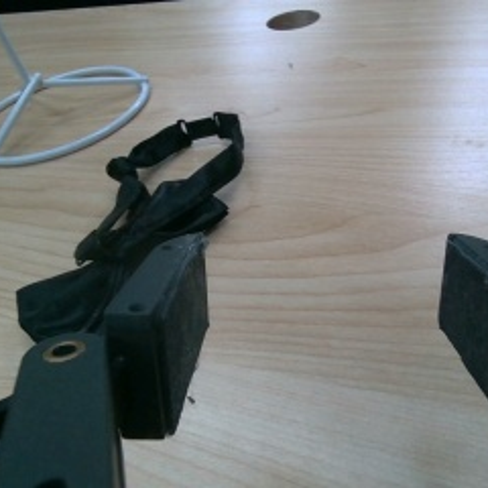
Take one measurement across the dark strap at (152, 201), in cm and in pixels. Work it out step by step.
True span ≈ 13.8 cm
Edge pixels: (19, 317), (239, 127)
Apparent span = √((239 − 19)² + (317 − 127)²) = 291 px
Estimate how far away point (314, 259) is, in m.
0.19
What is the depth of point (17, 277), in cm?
20.9
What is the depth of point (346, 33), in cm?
36.0
